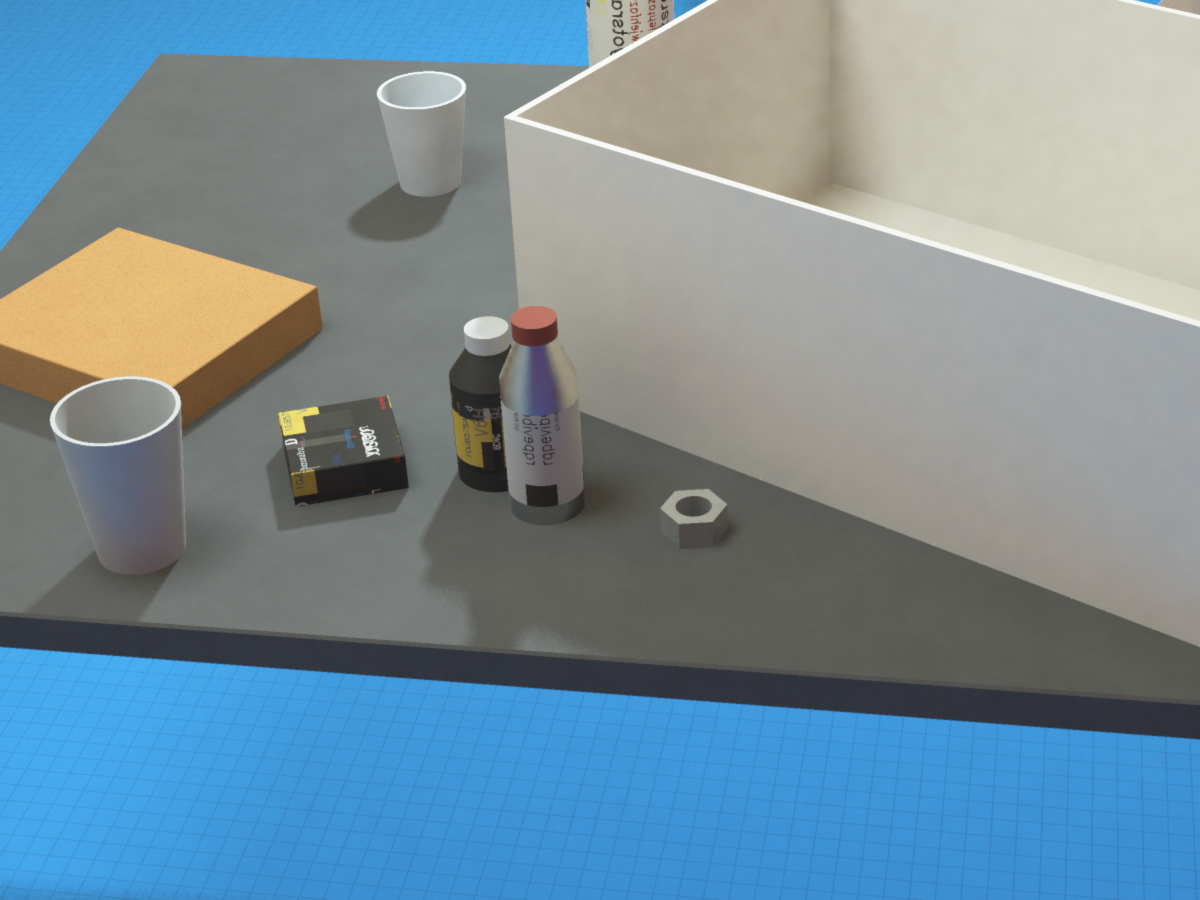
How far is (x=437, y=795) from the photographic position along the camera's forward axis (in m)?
2.453

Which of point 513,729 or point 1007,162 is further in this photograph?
point 513,729

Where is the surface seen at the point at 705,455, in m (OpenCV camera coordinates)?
(0.074, 0.004, 1.633)

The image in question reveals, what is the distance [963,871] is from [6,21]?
106.55 inches

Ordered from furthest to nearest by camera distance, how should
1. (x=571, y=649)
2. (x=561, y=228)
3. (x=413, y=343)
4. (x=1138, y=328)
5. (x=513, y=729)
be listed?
(x=513, y=729) > (x=413, y=343) > (x=561, y=228) > (x=571, y=649) > (x=1138, y=328)

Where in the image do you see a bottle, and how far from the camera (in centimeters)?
(480, 405), 157.5 centimeters

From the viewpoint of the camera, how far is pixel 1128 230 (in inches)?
71.04

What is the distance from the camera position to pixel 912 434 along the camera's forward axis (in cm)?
150.1

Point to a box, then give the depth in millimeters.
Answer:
(343, 451), 1614 millimeters

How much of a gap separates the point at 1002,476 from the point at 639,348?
28.6 centimetres

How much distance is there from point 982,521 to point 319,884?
107.4 cm

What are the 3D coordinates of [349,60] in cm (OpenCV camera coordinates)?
(-23.9, -37.2, 223.8)

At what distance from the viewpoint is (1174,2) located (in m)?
2.937

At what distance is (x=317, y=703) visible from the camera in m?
2.589

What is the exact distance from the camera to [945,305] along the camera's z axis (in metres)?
1.434

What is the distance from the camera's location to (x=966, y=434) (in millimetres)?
1473

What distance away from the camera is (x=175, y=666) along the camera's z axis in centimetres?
265.7

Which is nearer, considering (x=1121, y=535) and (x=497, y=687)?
(x=1121, y=535)

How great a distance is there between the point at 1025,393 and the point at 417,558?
1.358 feet
